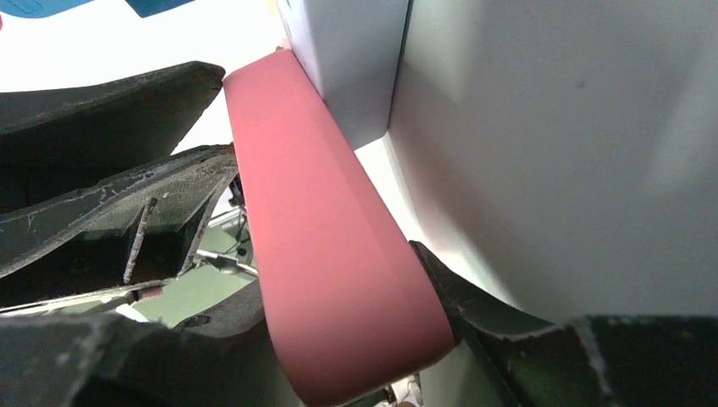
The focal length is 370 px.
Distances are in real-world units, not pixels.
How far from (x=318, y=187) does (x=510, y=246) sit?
0.177 ft

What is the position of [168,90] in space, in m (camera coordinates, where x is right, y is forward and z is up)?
(-0.072, 0.135, 0.043)

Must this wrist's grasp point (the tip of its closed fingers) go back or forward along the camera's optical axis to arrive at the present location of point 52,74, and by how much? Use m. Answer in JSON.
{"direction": "forward", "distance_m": 0.464}

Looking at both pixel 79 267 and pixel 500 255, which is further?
pixel 79 267

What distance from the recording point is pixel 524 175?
0.244 ft

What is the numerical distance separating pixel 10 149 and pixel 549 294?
7.32 inches

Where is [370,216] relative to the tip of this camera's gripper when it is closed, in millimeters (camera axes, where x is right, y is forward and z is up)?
(3, -57, 14)

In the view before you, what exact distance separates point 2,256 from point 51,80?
69.5 cm

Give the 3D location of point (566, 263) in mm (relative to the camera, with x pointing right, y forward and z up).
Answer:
(41, 73, -12)

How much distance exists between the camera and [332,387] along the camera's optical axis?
0.256 ft

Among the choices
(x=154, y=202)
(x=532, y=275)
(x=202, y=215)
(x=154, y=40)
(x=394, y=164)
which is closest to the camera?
(x=532, y=275)

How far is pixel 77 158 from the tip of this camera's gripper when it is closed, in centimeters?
12.4

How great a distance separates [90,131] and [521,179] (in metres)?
0.154

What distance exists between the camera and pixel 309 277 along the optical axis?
8.6 centimetres

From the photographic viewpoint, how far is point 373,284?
0.270 ft

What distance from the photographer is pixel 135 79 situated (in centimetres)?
13.3

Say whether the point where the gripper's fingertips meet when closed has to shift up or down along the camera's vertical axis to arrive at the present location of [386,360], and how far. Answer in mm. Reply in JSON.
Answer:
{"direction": "down", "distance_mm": 17}

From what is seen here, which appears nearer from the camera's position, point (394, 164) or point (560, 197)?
point (560, 197)

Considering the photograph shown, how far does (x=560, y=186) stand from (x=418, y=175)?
0.299ft

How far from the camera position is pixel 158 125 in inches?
5.86

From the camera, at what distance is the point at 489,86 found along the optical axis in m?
0.073

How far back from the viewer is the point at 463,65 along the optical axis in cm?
8.0

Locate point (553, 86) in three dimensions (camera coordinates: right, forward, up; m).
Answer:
(0.029, 0.056, 0.018)

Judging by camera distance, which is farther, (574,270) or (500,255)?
(500,255)

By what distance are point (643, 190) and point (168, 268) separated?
0.585 ft

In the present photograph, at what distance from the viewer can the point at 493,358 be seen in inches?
1.97

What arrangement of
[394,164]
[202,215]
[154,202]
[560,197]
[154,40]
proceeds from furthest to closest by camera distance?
[154,40] → [394,164] → [202,215] → [154,202] → [560,197]
